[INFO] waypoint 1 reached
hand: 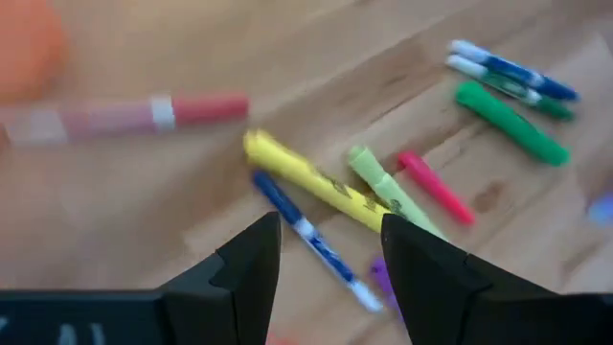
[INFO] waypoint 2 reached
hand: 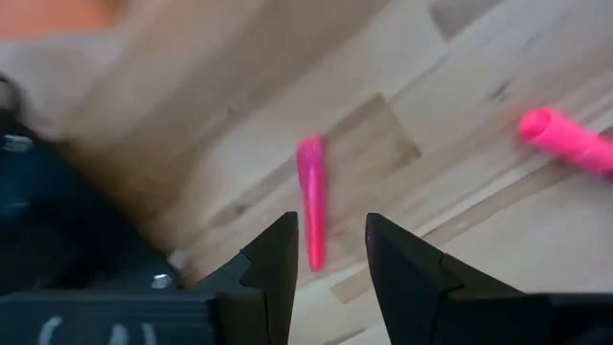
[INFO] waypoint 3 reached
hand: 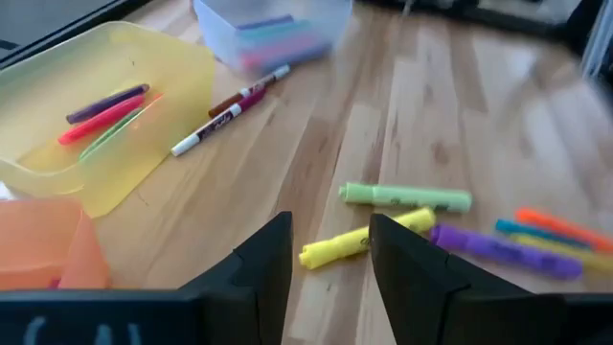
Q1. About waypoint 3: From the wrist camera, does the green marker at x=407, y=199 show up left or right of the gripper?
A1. Right

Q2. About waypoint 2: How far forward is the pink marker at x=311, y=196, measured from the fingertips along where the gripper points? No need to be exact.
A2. Approx. 7 centimetres

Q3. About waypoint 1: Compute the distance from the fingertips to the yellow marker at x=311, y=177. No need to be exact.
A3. Approx. 10 centimetres

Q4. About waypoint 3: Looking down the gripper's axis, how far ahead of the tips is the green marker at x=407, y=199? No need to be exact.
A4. Approx. 16 centimetres

